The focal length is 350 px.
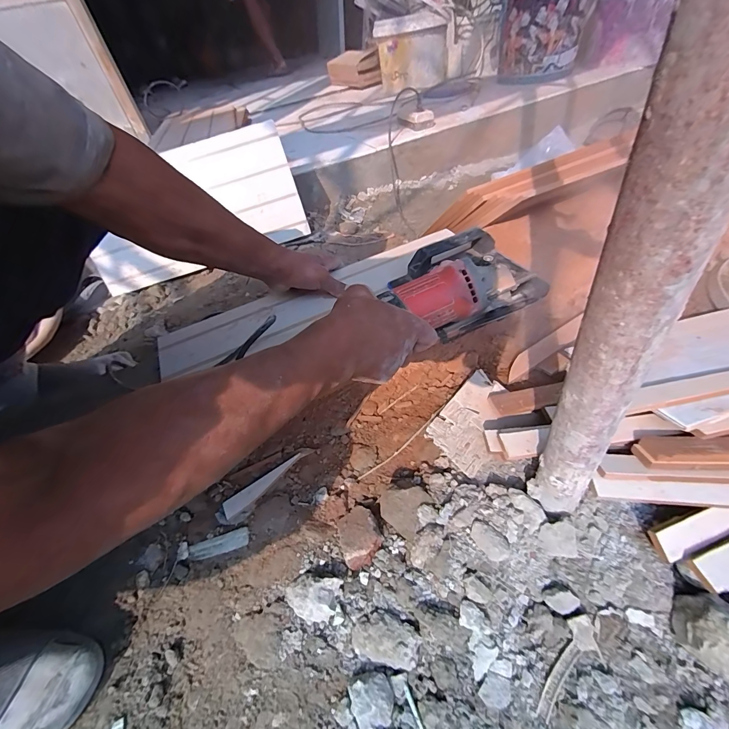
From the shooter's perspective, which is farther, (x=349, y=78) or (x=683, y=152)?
(x=349, y=78)

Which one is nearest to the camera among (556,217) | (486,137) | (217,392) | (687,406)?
(217,392)

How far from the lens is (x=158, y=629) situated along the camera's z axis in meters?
0.369

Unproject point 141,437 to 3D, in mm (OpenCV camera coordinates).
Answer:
(-120, 39, 186)

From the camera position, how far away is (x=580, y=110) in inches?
46.75

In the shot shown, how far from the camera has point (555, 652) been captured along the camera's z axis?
1.020 feet

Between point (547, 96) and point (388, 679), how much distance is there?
154.6 cm

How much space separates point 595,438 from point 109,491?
0.993 feet

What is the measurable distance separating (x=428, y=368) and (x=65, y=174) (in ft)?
1.473

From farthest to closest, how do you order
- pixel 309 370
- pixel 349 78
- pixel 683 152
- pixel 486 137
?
pixel 349 78 > pixel 486 137 > pixel 309 370 > pixel 683 152

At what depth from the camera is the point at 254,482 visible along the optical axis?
1.476ft

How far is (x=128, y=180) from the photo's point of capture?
12.15 inches

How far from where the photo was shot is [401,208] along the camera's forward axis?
1.002 meters

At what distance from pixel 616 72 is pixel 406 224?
3.496 feet

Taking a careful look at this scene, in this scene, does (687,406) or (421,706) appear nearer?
(421,706)

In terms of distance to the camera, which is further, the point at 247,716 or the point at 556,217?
the point at 556,217

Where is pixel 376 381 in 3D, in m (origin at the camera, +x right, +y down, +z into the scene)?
(0.011, 0.016, 0.339)

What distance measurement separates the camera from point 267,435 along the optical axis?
0.778 ft

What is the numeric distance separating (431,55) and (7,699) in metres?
2.020

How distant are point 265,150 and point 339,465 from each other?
739mm

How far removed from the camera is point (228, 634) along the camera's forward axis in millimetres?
351

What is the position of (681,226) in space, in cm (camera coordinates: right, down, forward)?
(12.8, -5.6, 14.0)

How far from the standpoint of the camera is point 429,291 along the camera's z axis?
0.371 metres
